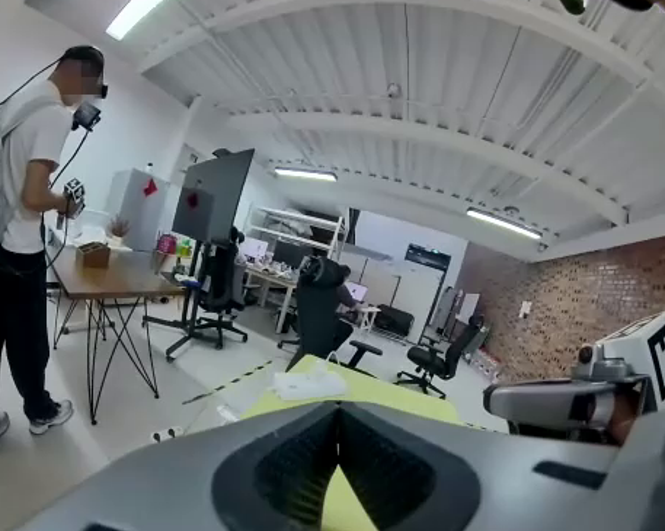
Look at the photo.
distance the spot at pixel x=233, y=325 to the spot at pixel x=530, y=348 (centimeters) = 432
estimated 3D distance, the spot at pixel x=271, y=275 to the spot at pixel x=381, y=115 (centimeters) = 239
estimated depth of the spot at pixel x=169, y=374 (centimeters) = 129
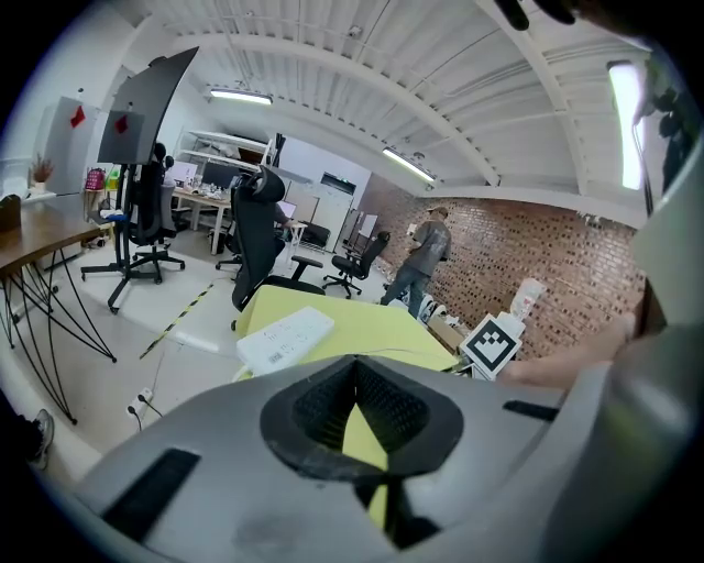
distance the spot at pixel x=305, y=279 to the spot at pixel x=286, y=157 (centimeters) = 464
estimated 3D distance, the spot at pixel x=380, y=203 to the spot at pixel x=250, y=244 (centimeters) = 583
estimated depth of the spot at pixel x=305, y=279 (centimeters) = 240
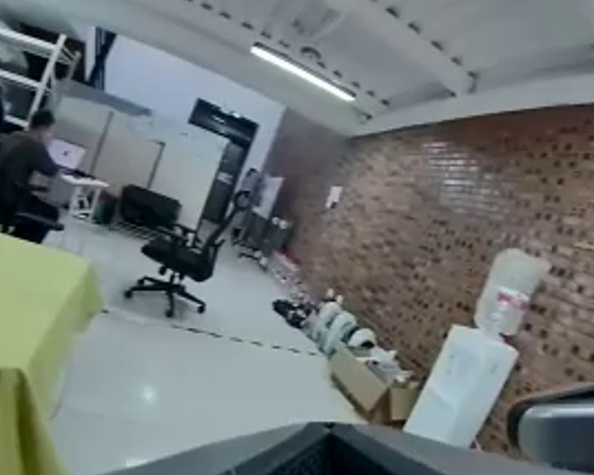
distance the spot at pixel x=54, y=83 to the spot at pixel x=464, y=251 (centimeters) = 426
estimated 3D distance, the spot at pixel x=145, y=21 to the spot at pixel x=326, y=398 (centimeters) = 433
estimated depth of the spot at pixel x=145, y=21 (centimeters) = 345
